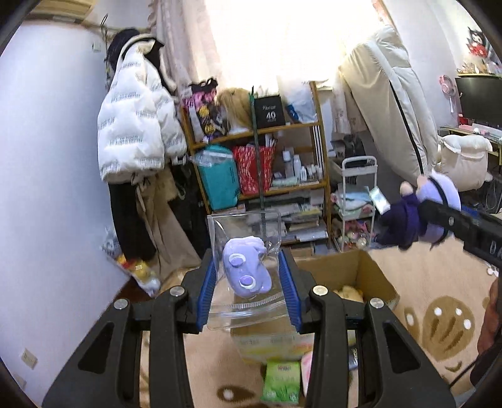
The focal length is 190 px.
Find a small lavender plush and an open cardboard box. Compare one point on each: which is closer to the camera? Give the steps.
Small lavender plush: pixel (246, 271), depth ≈ 10.8 cm
Open cardboard box: pixel (373, 276), depth ≈ 26.6 cm
Comparison: 10.8 < 26.6
Closer: small lavender plush
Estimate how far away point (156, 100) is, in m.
0.720
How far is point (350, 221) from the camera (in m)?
1.135
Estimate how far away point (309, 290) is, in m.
0.078
